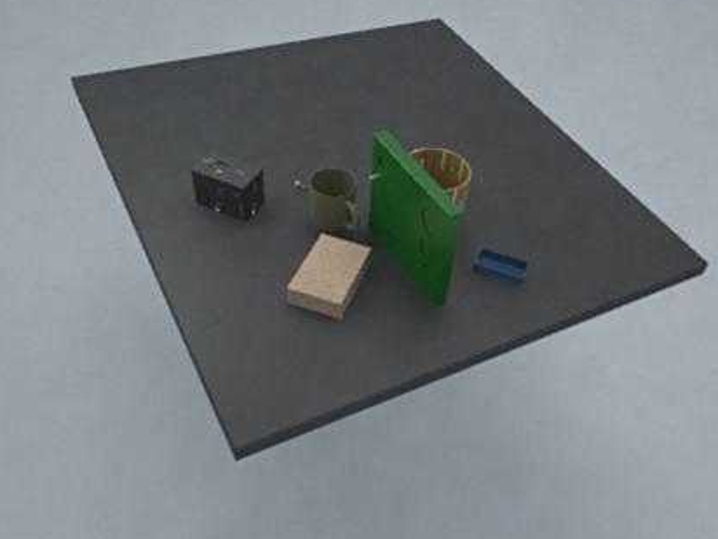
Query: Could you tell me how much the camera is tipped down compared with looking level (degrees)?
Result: 45
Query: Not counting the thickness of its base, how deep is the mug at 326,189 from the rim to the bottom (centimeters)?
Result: 7.5
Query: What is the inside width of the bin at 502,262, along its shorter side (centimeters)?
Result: 3.7
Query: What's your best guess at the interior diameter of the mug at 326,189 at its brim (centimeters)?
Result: 7.3
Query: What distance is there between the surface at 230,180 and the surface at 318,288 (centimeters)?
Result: 24.2
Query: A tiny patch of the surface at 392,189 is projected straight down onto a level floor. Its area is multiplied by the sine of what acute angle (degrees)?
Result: 0
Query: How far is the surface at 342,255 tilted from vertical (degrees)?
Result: 90
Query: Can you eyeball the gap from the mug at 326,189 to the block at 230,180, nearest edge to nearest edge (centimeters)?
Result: 8.0
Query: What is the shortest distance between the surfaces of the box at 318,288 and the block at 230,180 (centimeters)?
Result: 13.5
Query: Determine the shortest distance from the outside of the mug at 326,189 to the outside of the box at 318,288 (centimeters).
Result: 3.1
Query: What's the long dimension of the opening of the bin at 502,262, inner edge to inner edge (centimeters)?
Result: 7.9
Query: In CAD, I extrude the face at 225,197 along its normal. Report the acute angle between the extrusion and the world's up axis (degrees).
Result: 90
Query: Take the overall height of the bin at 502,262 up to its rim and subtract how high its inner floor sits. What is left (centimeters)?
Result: 1.8
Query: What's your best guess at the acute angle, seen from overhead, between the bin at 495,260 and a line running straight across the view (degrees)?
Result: 21
